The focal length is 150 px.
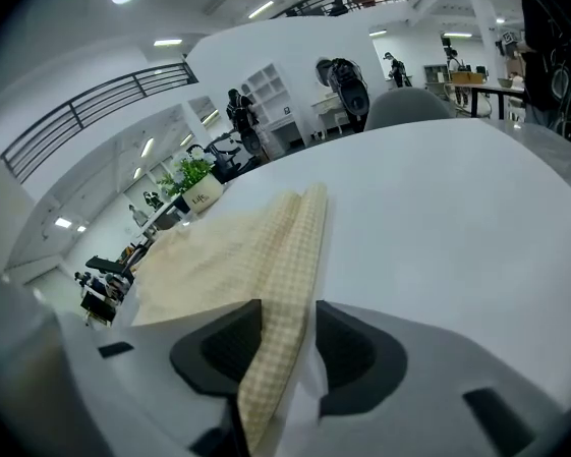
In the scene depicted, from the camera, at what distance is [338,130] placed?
2965 millimetres

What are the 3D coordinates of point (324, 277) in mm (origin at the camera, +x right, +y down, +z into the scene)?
(32, 40, 121)

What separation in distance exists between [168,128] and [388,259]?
6.404 m

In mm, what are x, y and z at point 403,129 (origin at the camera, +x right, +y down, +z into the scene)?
(257, -215, 248)

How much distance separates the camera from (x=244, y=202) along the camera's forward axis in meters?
0.335

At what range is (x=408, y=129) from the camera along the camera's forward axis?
0.786 feet

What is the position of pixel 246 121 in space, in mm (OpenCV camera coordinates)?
(-668, -1834, 2271)

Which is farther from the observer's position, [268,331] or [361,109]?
[361,109]

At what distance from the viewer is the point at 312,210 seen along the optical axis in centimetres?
17.6

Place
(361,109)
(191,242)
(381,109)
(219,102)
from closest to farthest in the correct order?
(191,242), (381,109), (361,109), (219,102)

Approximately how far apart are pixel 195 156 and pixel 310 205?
36.7cm

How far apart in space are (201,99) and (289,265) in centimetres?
532.2

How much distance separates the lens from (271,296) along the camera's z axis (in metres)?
0.118

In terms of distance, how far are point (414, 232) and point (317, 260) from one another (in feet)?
0.292

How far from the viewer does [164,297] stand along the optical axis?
6.48 inches

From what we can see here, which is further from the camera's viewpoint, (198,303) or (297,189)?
(297,189)

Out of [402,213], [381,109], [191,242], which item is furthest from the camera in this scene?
[381,109]

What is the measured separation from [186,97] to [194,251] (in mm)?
4764

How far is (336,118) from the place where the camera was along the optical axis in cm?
257.2

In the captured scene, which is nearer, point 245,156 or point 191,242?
point 191,242

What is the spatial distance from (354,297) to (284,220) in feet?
0.380

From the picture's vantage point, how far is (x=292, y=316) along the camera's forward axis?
0.109 m

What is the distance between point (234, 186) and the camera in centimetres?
47.0
